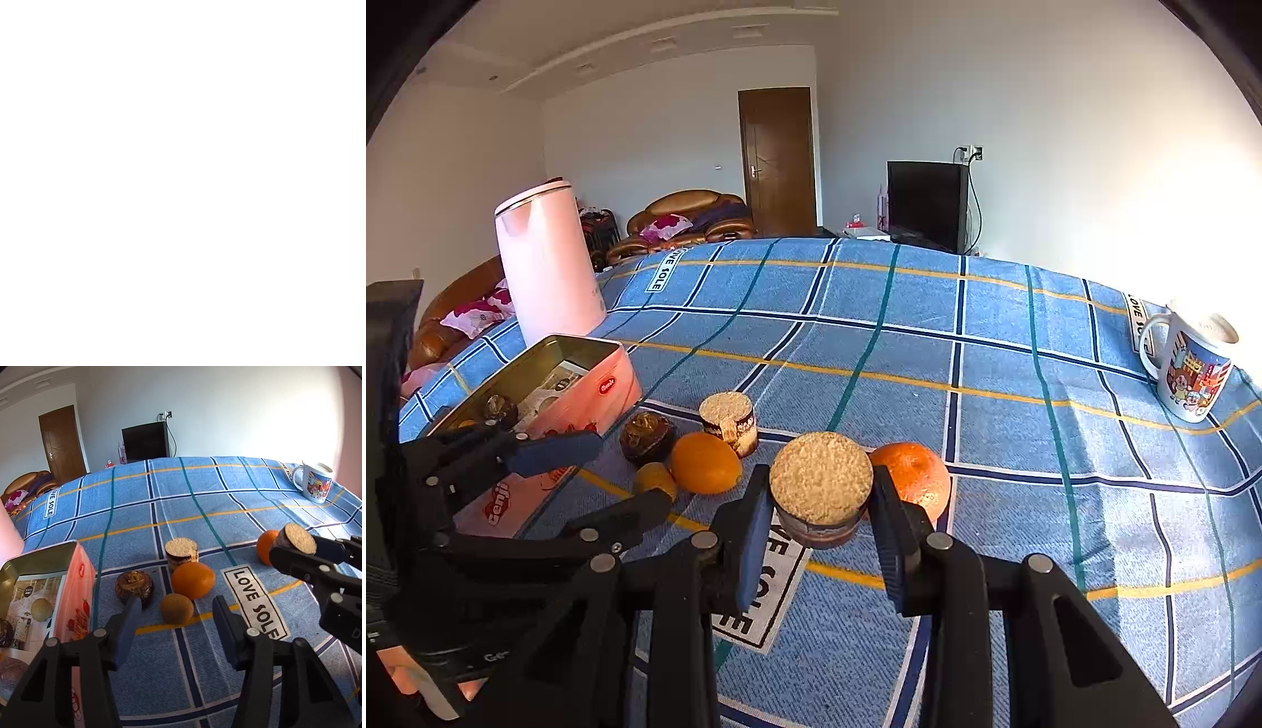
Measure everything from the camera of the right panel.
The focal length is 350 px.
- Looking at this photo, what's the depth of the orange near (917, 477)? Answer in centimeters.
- 15 centimeters.
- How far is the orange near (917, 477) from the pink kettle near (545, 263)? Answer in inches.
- 18 inches.
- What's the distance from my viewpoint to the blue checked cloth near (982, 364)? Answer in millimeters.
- 270 millimeters.
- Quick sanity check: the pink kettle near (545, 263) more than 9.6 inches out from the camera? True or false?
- True.
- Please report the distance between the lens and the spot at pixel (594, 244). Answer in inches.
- 117 inches.
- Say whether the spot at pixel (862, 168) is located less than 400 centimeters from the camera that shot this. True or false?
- True.
